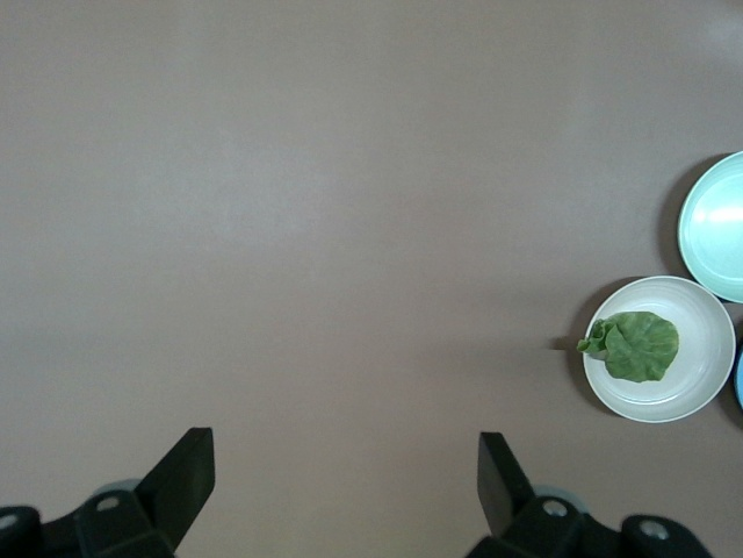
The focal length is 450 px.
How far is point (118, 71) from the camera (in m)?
0.59
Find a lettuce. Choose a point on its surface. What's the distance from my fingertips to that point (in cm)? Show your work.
Where the fingertips would meet: at (346, 454), depth: about 16.4 cm
Lettuce: at (632, 345), depth: about 59.5 cm
Ahead = object depth - fingertip depth = 59.5 - 16.4 = 43.1 cm
Right of the fingertips: about 35.2 cm
Down from the fingertips: about 2.0 cm
Distance = sqrt(ahead^2 + right^2 + down^2) = sqrt(43.1^2 + 35.2^2 + 2.0^2) = 55.7 cm
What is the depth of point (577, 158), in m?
0.59
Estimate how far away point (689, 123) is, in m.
0.58
